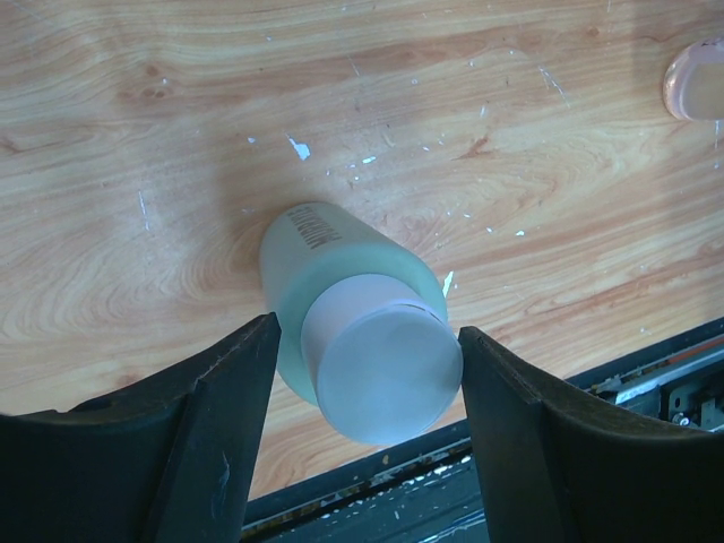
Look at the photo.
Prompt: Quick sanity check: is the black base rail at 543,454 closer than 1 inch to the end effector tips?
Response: No.

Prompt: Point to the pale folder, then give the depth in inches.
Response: I don't see a pale folder.

